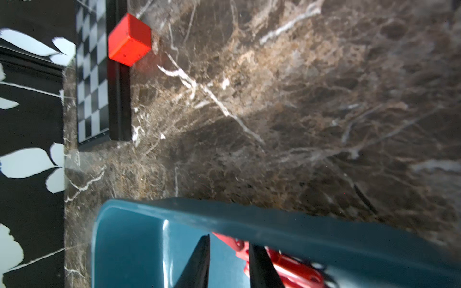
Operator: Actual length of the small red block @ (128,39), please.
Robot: I'd say 2.5 in.
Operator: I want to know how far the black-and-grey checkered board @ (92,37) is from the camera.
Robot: Maybe 10.0 in.
